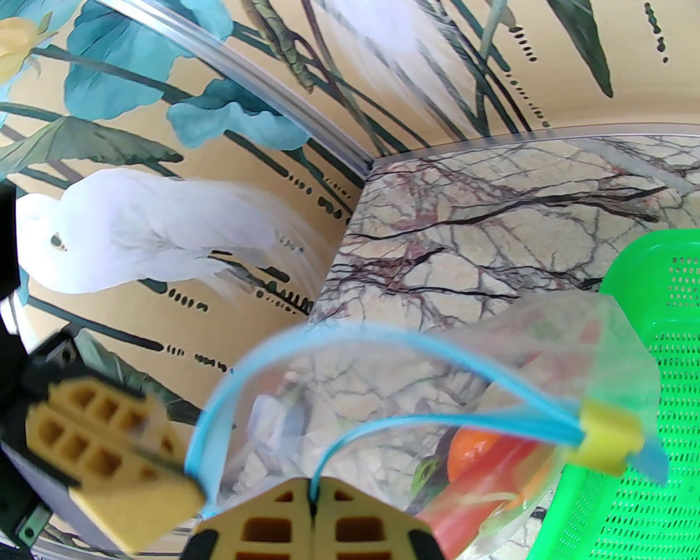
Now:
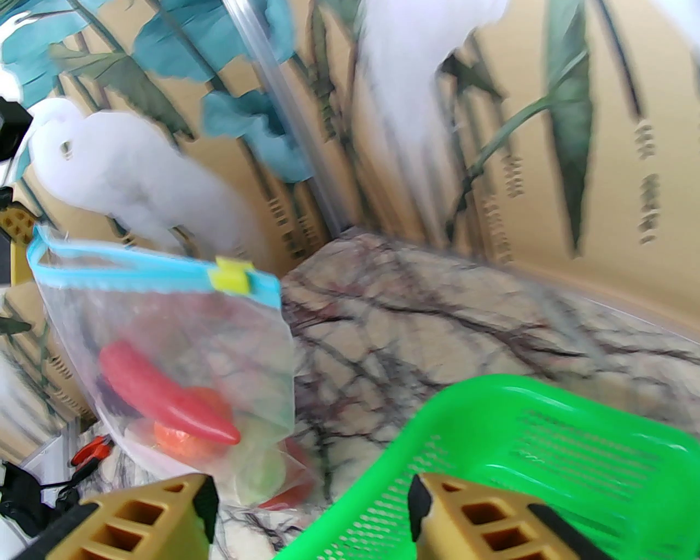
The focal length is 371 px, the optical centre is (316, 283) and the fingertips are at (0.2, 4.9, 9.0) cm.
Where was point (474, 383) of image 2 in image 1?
[627, 254]
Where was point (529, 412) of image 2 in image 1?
[672, 260]
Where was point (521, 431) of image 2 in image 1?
[670, 281]
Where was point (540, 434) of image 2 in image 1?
[683, 276]
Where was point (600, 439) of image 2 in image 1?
out of view
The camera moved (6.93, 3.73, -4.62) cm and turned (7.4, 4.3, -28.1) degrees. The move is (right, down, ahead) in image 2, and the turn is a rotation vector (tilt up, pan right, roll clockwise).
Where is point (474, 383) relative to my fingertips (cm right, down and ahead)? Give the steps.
In image 1: (627, 254)
Lens distortion: too large to triangulate
Depth by eye ≈ 25.1 cm
Right of the camera ≈ 12.0 cm
Down from the camera ≈ 7.5 cm
From the fingertips = (right, down, depth) - fingertips = (12.0, 7.5, 25.1) - (0.2, 4.9, 9.0) = (11.8, 2.6, 16.1) cm
Is that point where the fingertips would close? no
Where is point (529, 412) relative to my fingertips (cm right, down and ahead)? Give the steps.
In image 1: (672, 260)
Lens distortion: too large to triangulate
Depth by eye ≈ 22.4 cm
Right of the camera ≈ 15.8 cm
Down from the camera ≈ 9.5 cm
From the fingertips = (right, down, depth) - fingertips = (15.8, 9.5, 22.4) - (0.2, 4.9, 9.0) = (15.6, 4.6, 13.4) cm
Is that point where the fingertips would close? no
